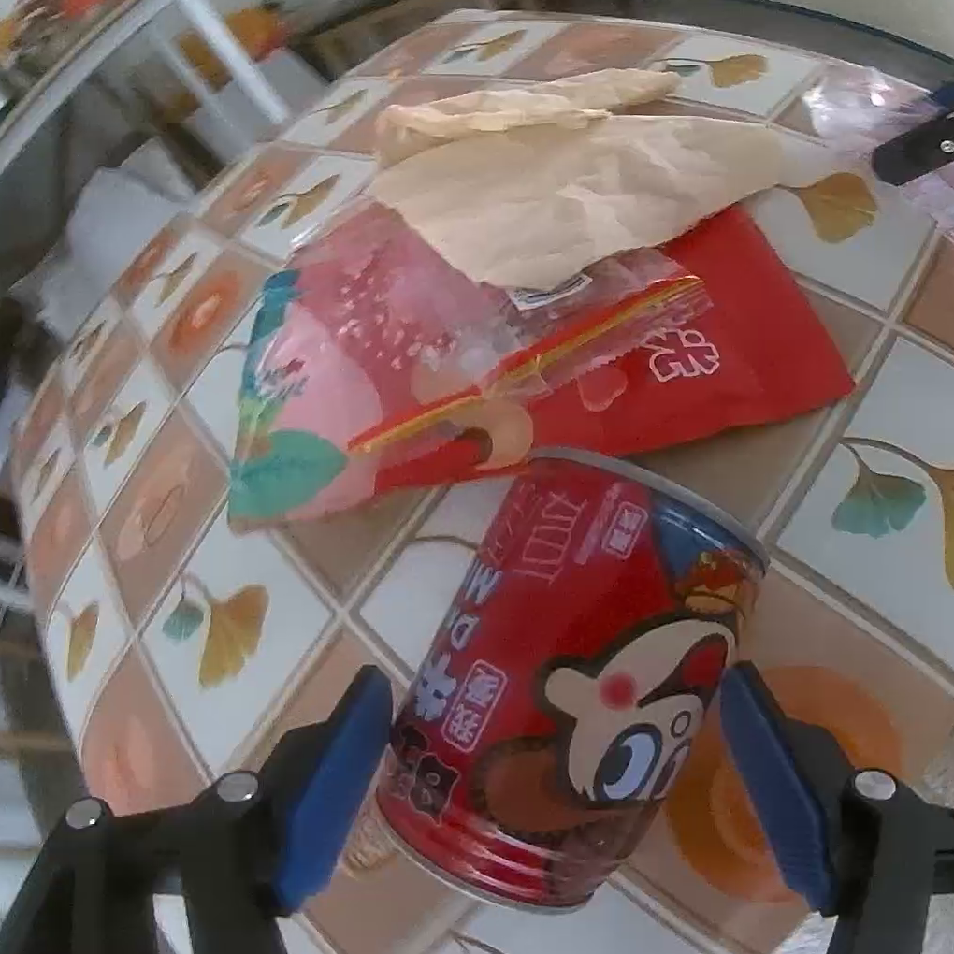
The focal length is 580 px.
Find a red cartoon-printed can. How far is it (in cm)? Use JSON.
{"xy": [557, 701], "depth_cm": 9.3}
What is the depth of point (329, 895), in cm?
16.0
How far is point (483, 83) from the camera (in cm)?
30.5
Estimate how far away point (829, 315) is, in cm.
17.8
